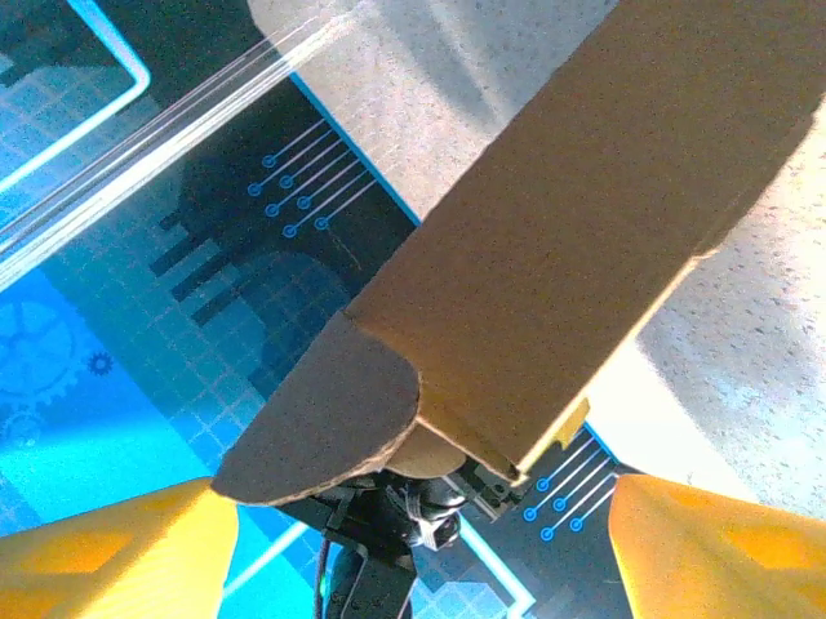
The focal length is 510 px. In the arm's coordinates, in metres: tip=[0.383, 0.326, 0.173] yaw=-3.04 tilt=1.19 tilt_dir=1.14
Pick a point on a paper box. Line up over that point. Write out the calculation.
Paper box: pixel (568, 219)
Where the gripper would land: right of the picture
Offset right in the picture ≈ -0.023 m
Offset up in the picture ≈ 0.013 m
Picture right, in the arm's axes = (cos(yaw), sin(yaw)) = (cos(-3.04), sin(-3.04)) = (-0.995, -0.101)
Picture up, in the arm's axes = (-sin(yaw), cos(yaw)) = (0.101, -0.995)
Move = offset right × picture right + offset up × picture up = -0.023 × (-0.995, -0.101) + 0.013 × (0.101, -0.995) = (0.024, -0.011) m
Goal = tip + move = (0.383, 0.326) + (0.024, -0.011) = (0.407, 0.315) m
Distance to move = √(0.024² + (-0.011)²) = 0.026 m
Lined up to begin with (within 0.02 m)? 0.026 ≥ 0.02, so no
